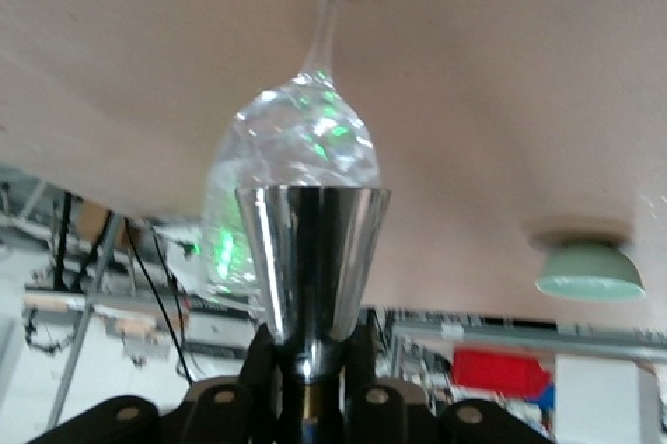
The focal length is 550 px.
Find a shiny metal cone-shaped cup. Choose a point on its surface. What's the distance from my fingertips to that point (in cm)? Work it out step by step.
Where the fingertips would meet: pixel (313, 376), depth ≈ 16.4 cm
Shiny metal cone-shaped cup: pixel (313, 234), depth ≈ 13.1 cm
Ahead = object depth - fingertip depth = 13.1 - 16.4 = -3.3 cm
Right of the fingertips ≈ 0.2 cm
Down from the fingertips ≈ -4.7 cm
Distance = sqrt(ahead^2 + right^2 + down^2) = sqrt((-3.3)^2 + 0.2^2 + (-4.7)^2) = 5.7 cm
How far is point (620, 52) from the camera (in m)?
0.35
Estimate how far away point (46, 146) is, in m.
0.67
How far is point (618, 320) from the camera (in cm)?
120.9
